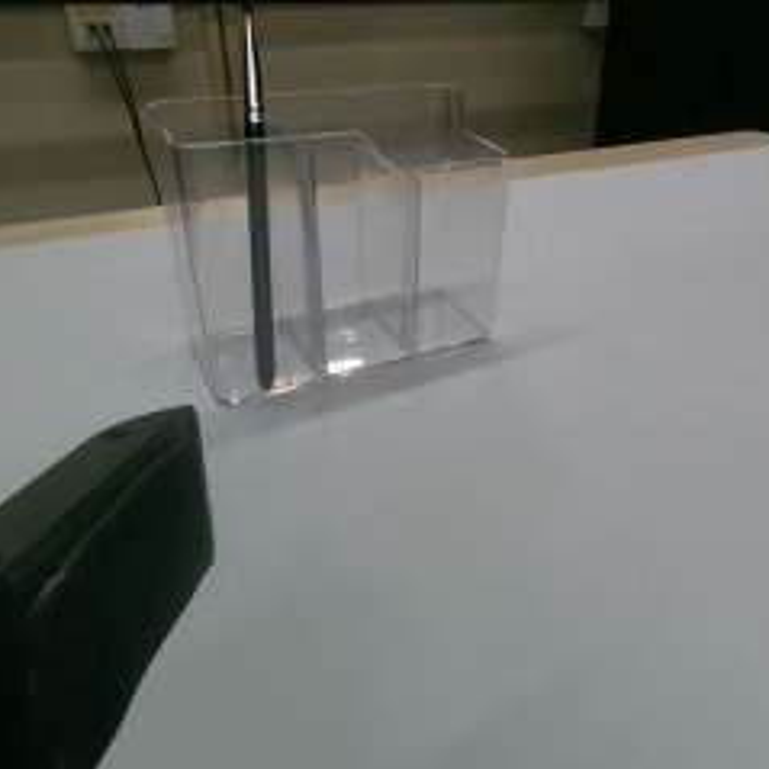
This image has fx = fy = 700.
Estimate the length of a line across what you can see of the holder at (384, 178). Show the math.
Physical size ≈ 11.4 cm
Edge pixels: (315, 96), (375, 366)
Size in pixels = √((375 - 315)² + (366 - 96)²) = 277 px
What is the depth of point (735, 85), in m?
1.404
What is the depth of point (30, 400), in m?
0.272
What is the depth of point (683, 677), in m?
0.188
